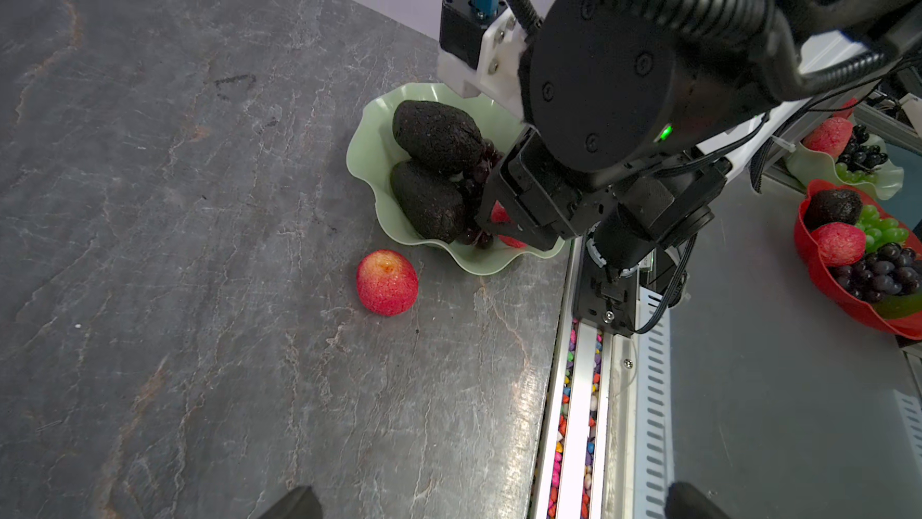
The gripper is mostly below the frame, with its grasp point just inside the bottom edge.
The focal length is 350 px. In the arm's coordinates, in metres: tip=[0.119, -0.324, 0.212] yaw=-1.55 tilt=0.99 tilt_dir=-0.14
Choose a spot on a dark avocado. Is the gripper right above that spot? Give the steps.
Dark avocado: pixel (435, 131)
Where the gripper would land: (417, 515)
Gap right in the picture: about -0.014 m, ignoring height (the point only appears right of the landing spot because of the viewpoint)
Gap up in the picture: about 0.272 m
Picture right, in the arm's axes = (cos(yaw), sin(yaw)) = (cos(-1.55), sin(-1.55)) = (0.021, -1.000)
Picture up, in the arm's axes = (-sin(yaw), cos(yaw)) = (1.000, 0.021)
Move = gap right * picture right + gap up * picture up = -0.014 * (0.021, -1.000) + 0.272 * (1.000, 0.021) = (0.272, 0.020) m
Goal = tip + move = (0.119, -0.324) + (0.272, 0.020) = (0.391, -0.304) m
Distance to move = sqrt(0.272^2 + 0.020^2) = 0.273 m
Lined up (within 0.02 m)? 0.273 >= 0.02, so no
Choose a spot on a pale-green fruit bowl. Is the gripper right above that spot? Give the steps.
Pale-green fruit bowl: pixel (373, 150)
Where the gripper would land: (417, 515)
Gap right in the picture: about -0.068 m
Gap up in the picture: about 0.278 m
Picture right, in the arm's axes = (cos(yaw), sin(yaw)) = (cos(-1.55), sin(-1.55)) = (0.021, -1.000)
Picture up, in the arm's axes = (-sin(yaw), cos(yaw)) = (1.000, 0.021)
Move = gap right * picture right + gap up * picture up = -0.068 * (0.021, -1.000) + 0.278 * (1.000, 0.021) = (0.277, 0.074) m
Goal = tip + move = (0.119, -0.324) + (0.277, 0.074) = (0.396, -0.250) m
Distance to move = sqrt(0.277^2 + 0.074^2) = 0.287 m
Lined up (within 0.02 m)? 0.287 >= 0.02, so no
